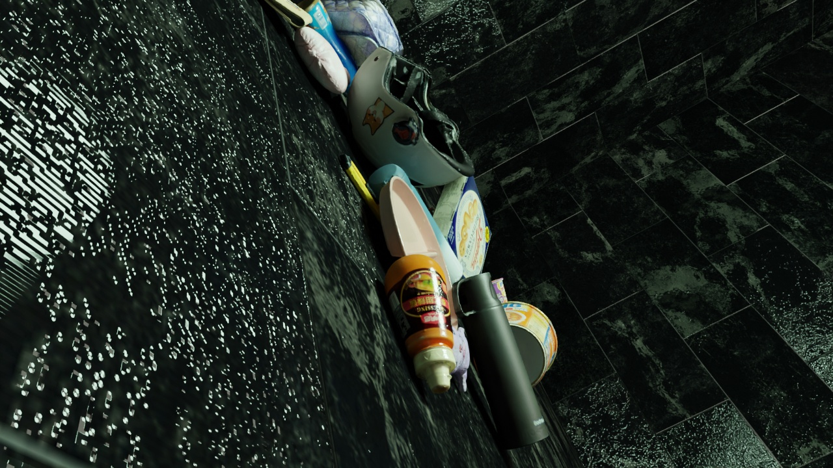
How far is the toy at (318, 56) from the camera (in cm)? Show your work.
Edges: (300, 27), (342, 94)
Actual size across the view ≈ 13.0 cm
Apparent size = √((342 - 300)² + (94 - 27)²) = 79 px
Focal length ≈ 600 px
Distance from the camera = focal length × actual size / apparent size = 600 × 13.0 / 79 = 98.7 cm
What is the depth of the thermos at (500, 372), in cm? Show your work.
Edges: (470, 276), (528, 445)
Actual size across the view ≈ 25.4 cm
Apparent size = √((528 - 470)² + (445 - 276)²) = 179 px
Distance from the camera = focal length × actual size / apparent size = 600 × 25.4 / 179 = 85.1 cm
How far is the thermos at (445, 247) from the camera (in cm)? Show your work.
Edges: (378, 168), (463, 276)
Actual size across the view ≈ 21.9 cm
Apparent size = √((463 - 378)² + (276 - 168)²) = 137 px
Distance from the camera = focal length × actual size / apparent size = 600 × 21.9 / 137 = 95.9 cm
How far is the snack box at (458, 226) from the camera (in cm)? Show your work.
Edges: (448, 183), (477, 274)
Actual size across the view ≈ 17.8 cm
Apparent size = √((477 - 448)² + (274 - 183)²) = 96 px
Distance from the camera = focal length × actual size / apparent size = 600 × 17.8 / 96 = 111.2 cm
